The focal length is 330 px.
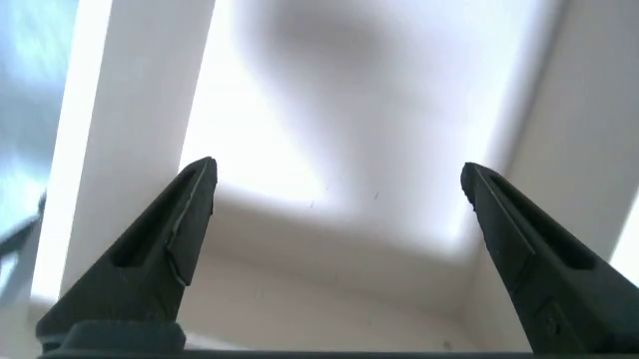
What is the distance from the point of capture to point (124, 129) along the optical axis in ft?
0.75

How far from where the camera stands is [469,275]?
0.33 meters

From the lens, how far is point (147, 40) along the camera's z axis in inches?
8.96

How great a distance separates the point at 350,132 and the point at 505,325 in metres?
0.22

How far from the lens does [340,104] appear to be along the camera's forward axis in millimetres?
325

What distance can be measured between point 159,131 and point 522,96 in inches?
13.55

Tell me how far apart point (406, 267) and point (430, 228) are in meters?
0.05

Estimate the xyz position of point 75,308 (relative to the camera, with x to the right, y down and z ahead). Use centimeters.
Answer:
(-4.7, 2.5, 6.3)

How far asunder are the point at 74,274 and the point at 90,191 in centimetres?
6.3

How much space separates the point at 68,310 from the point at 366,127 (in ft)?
0.96

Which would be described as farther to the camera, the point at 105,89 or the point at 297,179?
the point at 297,179

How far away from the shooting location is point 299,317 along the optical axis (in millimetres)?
273

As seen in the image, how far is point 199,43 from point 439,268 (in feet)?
1.07

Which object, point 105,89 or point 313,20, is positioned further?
point 313,20

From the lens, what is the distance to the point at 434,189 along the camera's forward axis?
1.097ft

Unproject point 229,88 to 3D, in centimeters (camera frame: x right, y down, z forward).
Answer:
(-8.8, -9.0, 32.3)

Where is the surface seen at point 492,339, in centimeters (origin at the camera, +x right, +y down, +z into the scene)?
(15.0, 13.8, 27.5)

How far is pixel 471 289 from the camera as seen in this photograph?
0.33m

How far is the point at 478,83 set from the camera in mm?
325

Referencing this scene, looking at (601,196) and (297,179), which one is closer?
(601,196)

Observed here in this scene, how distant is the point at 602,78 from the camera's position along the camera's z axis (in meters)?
0.23
